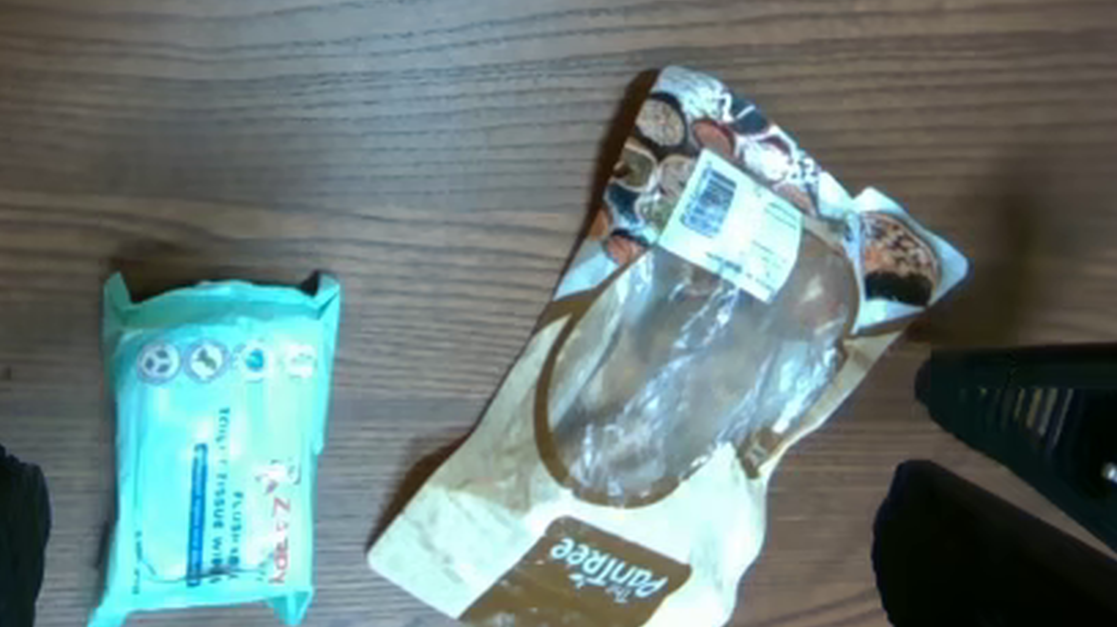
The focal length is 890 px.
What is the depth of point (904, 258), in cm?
35.9
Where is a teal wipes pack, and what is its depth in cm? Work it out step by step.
Location: (214, 349)
Edge pixels: (207, 603), (222, 283)
Apparent size = √((222 − 207)² + (603 − 283)²) = 320 px
True size ≈ 10.8 cm
Depth = focal length × true size ÷ apparent size = 890 × 10.8 ÷ 320 = 30.0 cm
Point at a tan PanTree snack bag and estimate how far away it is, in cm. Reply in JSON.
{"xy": [573, 538], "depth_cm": 33.0}
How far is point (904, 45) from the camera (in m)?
0.373
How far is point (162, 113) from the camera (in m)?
0.298
